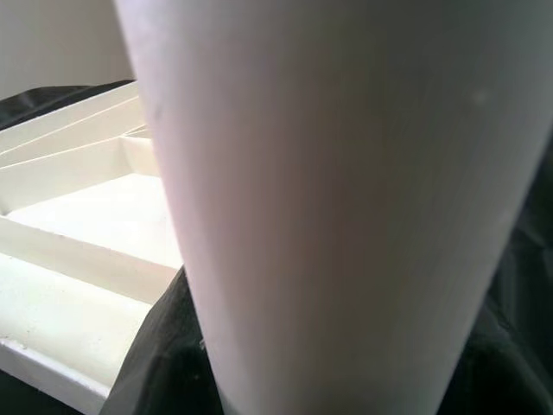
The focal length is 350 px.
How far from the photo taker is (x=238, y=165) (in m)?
0.048

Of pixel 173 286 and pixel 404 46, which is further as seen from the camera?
pixel 173 286

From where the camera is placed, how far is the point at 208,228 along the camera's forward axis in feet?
0.183

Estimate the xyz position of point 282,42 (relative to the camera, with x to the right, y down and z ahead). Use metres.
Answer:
(0.001, -0.019, 0.041)

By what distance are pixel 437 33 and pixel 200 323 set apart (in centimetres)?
5.8

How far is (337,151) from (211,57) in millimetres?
20

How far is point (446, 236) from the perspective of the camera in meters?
0.052

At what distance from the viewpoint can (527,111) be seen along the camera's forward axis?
48 millimetres

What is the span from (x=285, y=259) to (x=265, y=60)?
0.027m

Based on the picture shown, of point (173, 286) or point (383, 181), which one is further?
point (173, 286)

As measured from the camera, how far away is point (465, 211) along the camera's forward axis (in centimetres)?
5.1

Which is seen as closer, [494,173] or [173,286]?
[494,173]

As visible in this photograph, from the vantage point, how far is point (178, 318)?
0.064 meters

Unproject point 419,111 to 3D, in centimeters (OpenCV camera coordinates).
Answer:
(1.7, -1.2, 4.2)

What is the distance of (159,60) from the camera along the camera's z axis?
5.1 cm

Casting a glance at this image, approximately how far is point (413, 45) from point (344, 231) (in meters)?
0.024

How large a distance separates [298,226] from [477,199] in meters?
0.028

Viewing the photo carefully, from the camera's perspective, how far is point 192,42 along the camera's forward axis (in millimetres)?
45

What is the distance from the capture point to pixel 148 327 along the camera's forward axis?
0.067 m

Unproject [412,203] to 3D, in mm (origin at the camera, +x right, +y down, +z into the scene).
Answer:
(18, 0, 47)
